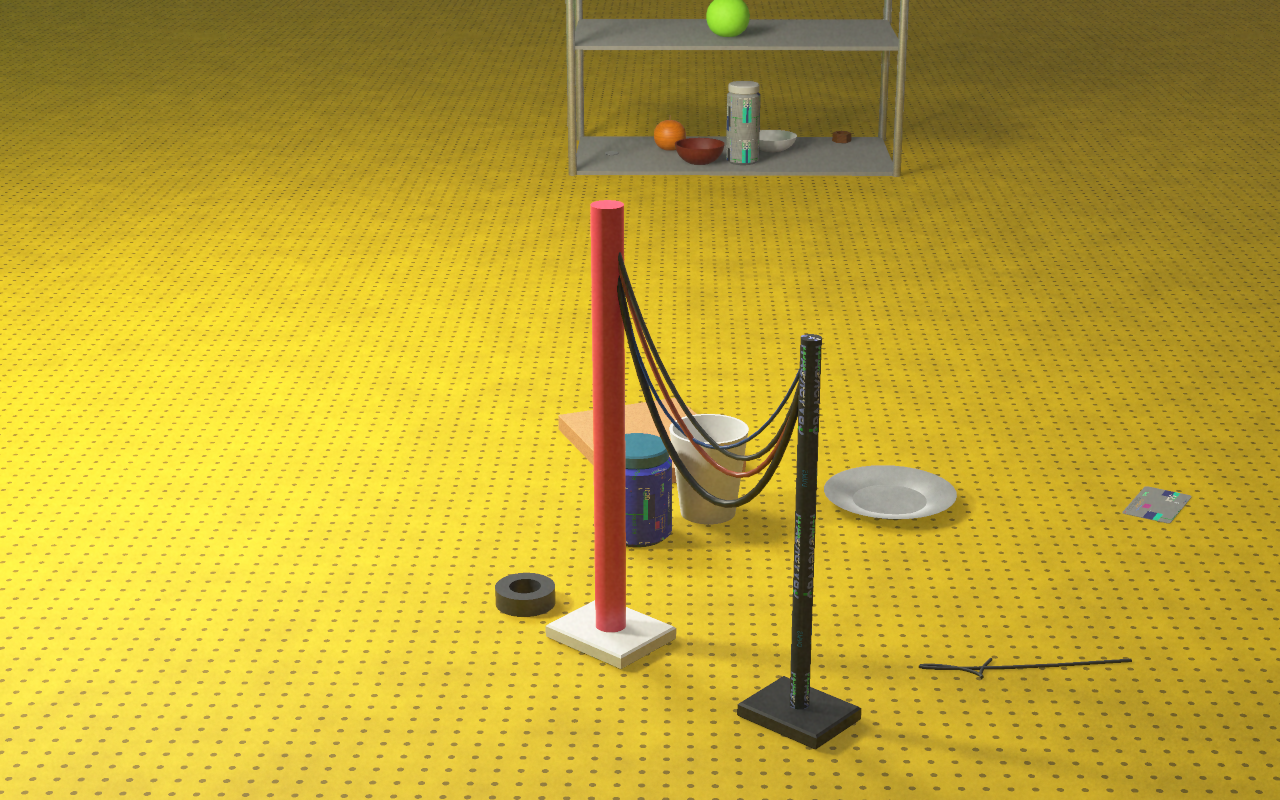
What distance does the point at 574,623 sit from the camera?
6.013 feet

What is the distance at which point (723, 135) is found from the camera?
3782mm

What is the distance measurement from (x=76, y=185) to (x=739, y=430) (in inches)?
70.98

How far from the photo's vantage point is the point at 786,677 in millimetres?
1734

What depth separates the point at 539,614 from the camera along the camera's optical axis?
1881mm

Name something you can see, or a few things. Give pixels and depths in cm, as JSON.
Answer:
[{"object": "cup", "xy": [704, 471], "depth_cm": 204.6}]

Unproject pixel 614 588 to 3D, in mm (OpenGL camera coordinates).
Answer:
(-24, -179, -1799)

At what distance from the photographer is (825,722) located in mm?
1661

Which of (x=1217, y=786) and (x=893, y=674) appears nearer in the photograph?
(x=1217, y=786)

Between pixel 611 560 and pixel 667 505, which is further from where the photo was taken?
pixel 667 505

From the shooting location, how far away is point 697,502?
6.782ft

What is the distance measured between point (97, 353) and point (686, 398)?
2.691ft

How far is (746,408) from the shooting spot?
2400mm

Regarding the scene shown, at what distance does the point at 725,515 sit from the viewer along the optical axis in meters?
2.08

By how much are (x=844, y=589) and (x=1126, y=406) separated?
65.1 cm

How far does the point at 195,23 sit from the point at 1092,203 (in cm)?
264.5

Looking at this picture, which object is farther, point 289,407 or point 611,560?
point 289,407

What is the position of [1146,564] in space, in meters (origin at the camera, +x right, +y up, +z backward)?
(0.529, -0.172, -1.983)
